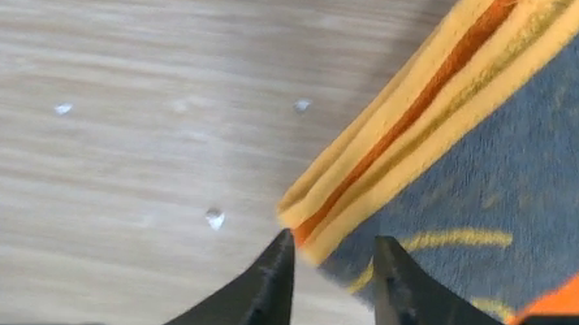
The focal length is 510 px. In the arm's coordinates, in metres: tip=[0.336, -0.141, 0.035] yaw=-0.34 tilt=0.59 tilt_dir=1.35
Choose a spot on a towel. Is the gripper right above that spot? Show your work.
Towel: at (472, 160)
Spot straight below the gripper: (340, 232)
Error right in the picture ≈ 0.039 m
Error up in the picture ≈ 0.024 m
Picture right, in the arm's axes = (cos(yaw), sin(yaw)) = (cos(-0.34), sin(-0.34)) = (0.943, -0.333)
Picture up, in the arm's axes = (-sin(yaw), cos(yaw)) = (0.333, 0.943)
Move = error right × picture right + error up × picture up = 0.039 × (0.943, -0.333) + 0.024 × (0.333, 0.943) = (0.045, 0.010) m
New position = tip + move = (0.336, -0.141) + (0.045, 0.010) = (0.381, -0.131) m
Length of the move = √(0.045² + 0.010²) = 0.046 m
Lined up (within 0.02 m)? 0.046 ≥ 0.02, so no
